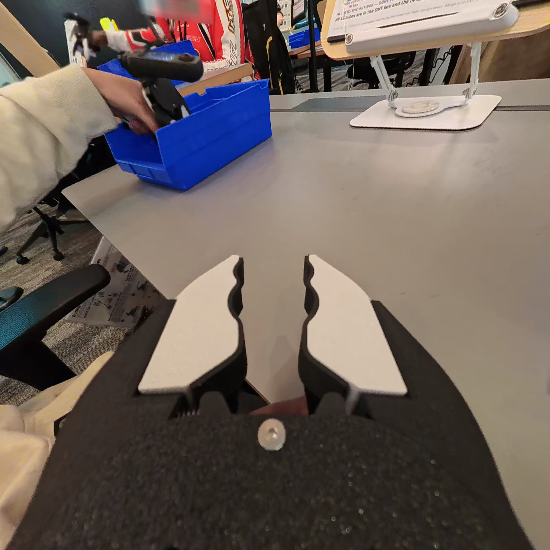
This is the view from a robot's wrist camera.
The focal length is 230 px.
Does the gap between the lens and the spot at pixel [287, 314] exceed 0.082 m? yes
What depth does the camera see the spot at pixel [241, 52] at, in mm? 1115 mm
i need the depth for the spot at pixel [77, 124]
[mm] 361 mm
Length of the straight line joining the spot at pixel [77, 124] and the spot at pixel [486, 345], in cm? 57.0 cm
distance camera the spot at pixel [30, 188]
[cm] 34.3 cm
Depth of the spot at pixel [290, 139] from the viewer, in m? 0.506 m
